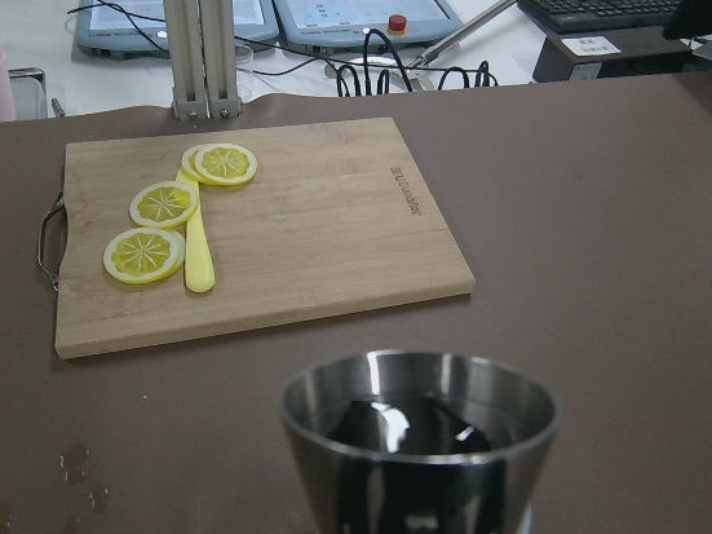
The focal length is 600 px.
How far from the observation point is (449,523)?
0.227 m

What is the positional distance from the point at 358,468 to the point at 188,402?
23.6cm

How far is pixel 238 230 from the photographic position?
1.698 ft

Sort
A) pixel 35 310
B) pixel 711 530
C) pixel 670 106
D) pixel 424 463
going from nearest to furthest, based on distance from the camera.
pixel 424 463
pixel 711 530
pixel 35 310
pixel 670 106

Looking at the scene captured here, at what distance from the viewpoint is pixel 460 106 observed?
70.7 cm

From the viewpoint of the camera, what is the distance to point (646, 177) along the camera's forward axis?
25.57 inches

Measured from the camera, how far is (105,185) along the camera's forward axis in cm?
53.9

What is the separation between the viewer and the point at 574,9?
3.566 ft

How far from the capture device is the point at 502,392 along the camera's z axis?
0.306 metres

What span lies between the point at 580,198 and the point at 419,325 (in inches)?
9.77

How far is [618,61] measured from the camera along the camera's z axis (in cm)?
90.8

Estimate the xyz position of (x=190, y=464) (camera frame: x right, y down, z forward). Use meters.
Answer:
(-0.109, 0.131, 0.397)

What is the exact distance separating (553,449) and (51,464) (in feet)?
1.120

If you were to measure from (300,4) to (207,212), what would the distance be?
0.617 metres

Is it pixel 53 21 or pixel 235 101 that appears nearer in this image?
pixel 235 101

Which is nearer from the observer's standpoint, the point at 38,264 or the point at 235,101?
the point at 38,264

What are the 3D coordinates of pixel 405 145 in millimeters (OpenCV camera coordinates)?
(51, -126, 621)

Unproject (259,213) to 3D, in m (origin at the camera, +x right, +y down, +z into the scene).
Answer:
(-0.086, -0.047, 0.533)

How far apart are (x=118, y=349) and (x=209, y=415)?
87 mm

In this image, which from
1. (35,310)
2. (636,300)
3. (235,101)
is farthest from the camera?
(235,101)

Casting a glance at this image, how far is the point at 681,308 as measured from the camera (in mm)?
529

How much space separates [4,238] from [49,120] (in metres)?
0.166

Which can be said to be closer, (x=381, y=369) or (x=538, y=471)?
(x=538, y=471)
